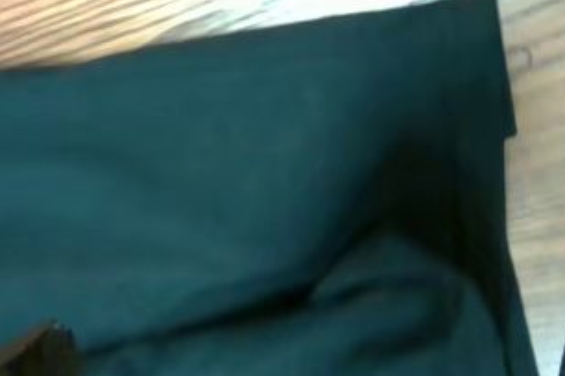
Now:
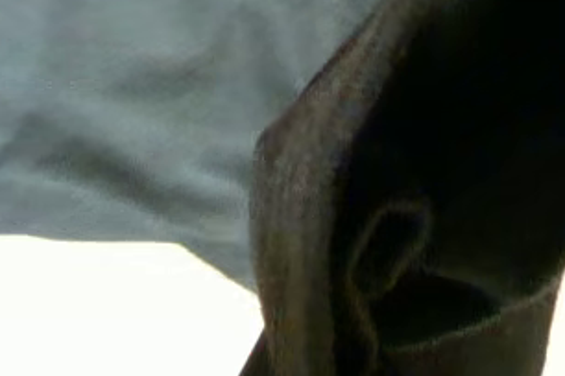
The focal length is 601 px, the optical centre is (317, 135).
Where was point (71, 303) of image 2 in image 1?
out of view
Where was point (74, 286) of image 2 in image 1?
out of view
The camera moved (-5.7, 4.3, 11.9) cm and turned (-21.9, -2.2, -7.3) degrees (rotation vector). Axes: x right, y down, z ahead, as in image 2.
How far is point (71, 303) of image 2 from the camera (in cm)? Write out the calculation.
Same point in image 1: out of view, so can't triangulate
Estimated depth: about 31.5 cm
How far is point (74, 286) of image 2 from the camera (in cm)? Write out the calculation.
Same point in image 1: out of view, so can't triangulate
Estimated depth: about 30.6 cm
